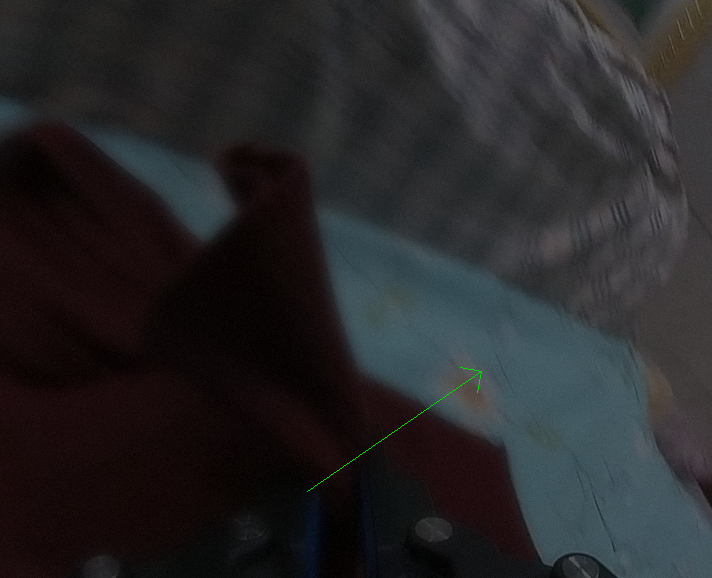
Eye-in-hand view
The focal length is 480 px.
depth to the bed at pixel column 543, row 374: 56.6 cm
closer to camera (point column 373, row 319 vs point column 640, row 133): point column 373, row 319
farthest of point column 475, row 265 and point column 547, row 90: point column 475, row 265
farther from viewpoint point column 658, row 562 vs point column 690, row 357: point column 690, row 357
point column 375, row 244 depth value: 49.8 cm
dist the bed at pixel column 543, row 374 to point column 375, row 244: 27.2 cm
